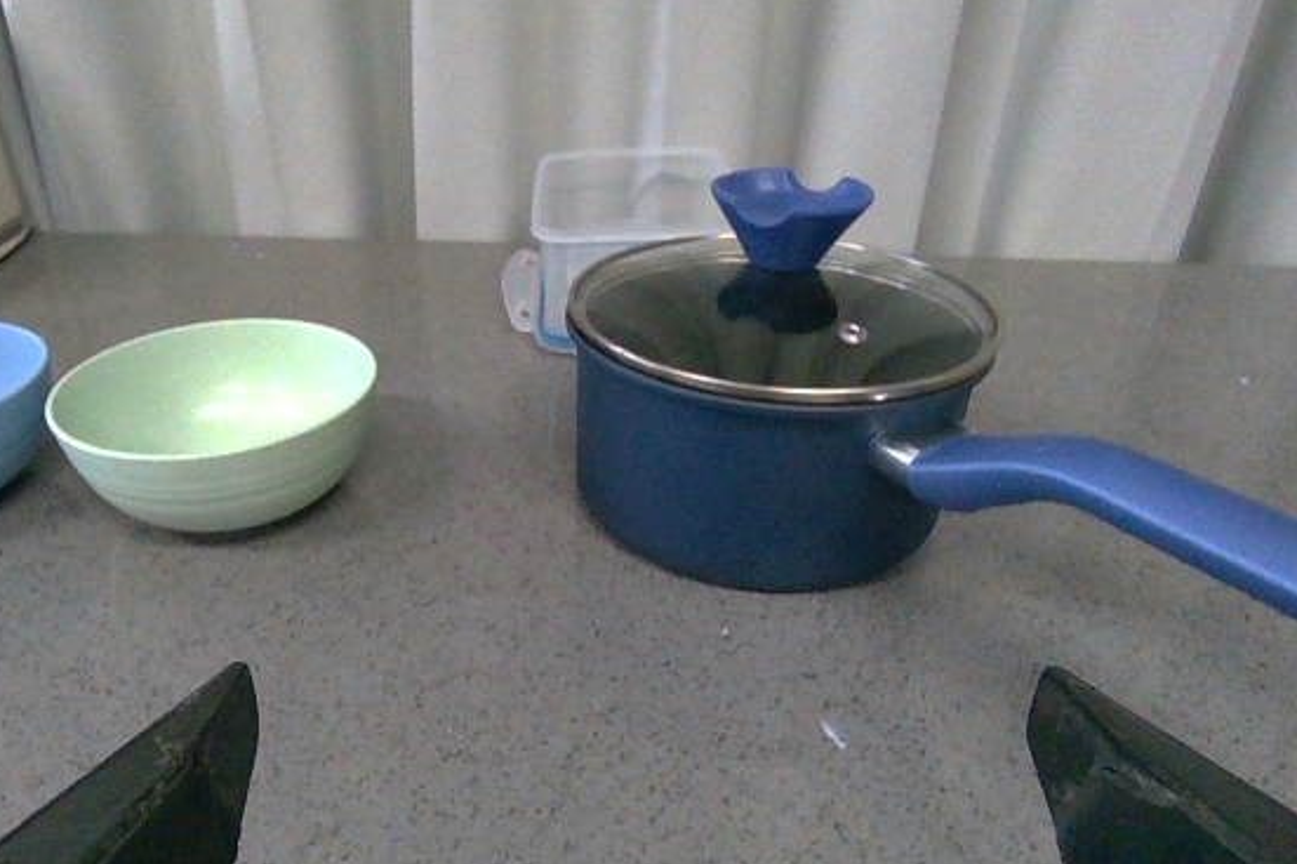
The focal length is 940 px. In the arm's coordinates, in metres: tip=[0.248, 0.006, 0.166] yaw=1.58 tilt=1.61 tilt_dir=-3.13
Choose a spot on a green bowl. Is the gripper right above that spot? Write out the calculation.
Green bowl: pixel (205, 427)
Spot straight below the gripper: below the picture
Offset right in the picture: about -0.173 m
Offset up in the picture: about 0.321 m
Picture right, in the arm's axes = (cos(yaw), sin(yaw)) = (cos(1.58), sin(1.58)) = (-0.009, 1.000)
Picture up, in the arm's axes = (-sin(yaw), cos(yaw)) = (-1.000, -0.009)
Move = offset right * picture right + offset up * picture up = -0.173 * (-0.009, 1.000) + 0.321 * (-1.000, -0.009) = (-0.319, -0.176) m
Goal = tip + move = (0.248, 0.006) + (-0.319, -0.176) = (-0.071, -0.170) m
Length of the move = sqrt((-0.319)^2 + (-0.176)^2) = 0.364 m
Lined up (within 0.02 m)? 0.364 >= 0.02, so no
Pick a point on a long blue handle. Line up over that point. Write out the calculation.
Long blue handle: pixel (1232, 537)
Spot straight below the gripper: below the picture
Offset right in the picture: about 0.157 m
Offset up in the picture: about 0.116 m
Picture right, in the arm's axes = (cos(yaw), sin(yaw)) = (cos(1.58), sin(1.58)) = (-0.009, 1.000)
Picture up, in the arm's axes = (-sin(yaw), cos(yaw)) = (-1.000, -0.009)
Move = offset right * picture right + offset up * picture up = 0.157 * (-0.009, 1.000) + 0.116 * (-1.000, -0.009) = (-0.117, 0.156) m
Goal = tip + move = (0.248, 0.006) + (-0.117, 0.156) = (0.131, 0.162) m
Length of the move = sqrt((-0.117)^2 + 0.156^2) = 0.195 m
Lined up before moving (within 0.02 m)? 0.195 >= 0.02, so no
